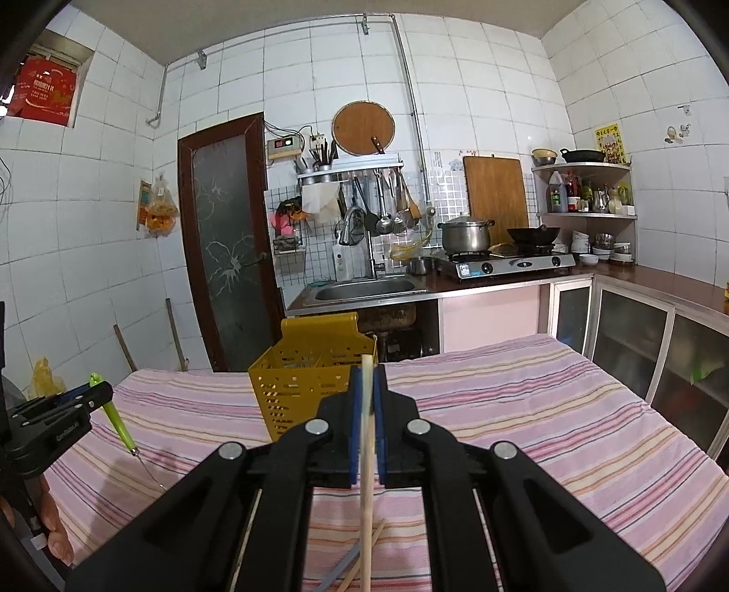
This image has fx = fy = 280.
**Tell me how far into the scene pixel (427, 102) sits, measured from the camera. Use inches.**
That's 55.9 inches.

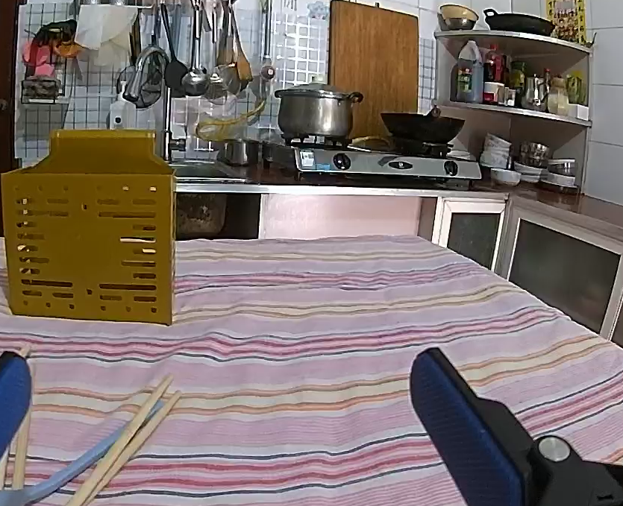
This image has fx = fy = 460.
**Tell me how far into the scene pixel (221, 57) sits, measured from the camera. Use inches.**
That's 60.5 inches.

